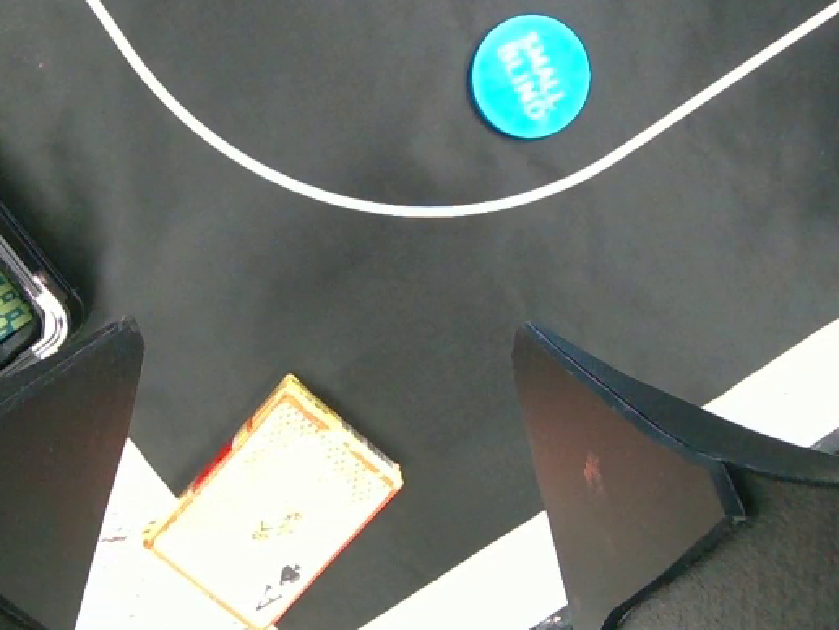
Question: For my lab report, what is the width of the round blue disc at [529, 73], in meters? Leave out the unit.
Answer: 0.051

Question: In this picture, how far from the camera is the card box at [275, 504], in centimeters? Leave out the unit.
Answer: 26.2

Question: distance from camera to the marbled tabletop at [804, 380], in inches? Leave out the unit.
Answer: 11.6

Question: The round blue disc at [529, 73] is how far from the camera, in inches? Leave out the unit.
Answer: 10.4

